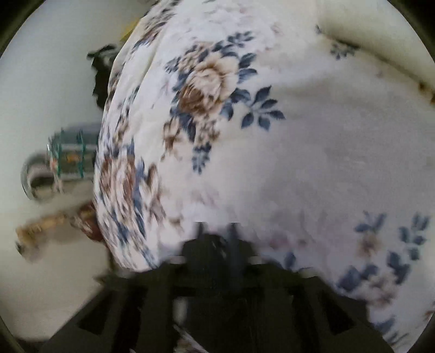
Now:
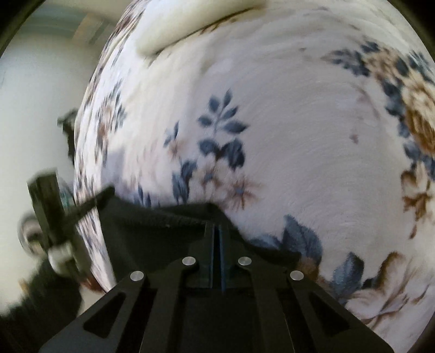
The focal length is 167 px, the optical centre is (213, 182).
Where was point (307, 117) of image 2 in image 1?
out of view
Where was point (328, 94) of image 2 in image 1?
out of view
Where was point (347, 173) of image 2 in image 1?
out of view
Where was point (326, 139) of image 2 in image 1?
out of view
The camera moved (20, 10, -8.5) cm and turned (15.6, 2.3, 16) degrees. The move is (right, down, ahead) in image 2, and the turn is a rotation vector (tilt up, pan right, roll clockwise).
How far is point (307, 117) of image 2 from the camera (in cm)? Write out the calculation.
In image 1: out of view, so can't triangulate
Estimated depth ~ 12.0 cm
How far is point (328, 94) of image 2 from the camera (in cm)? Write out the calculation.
In image 1: out of view, so can't triangulate
Estimated depth ~ 10.5 cm
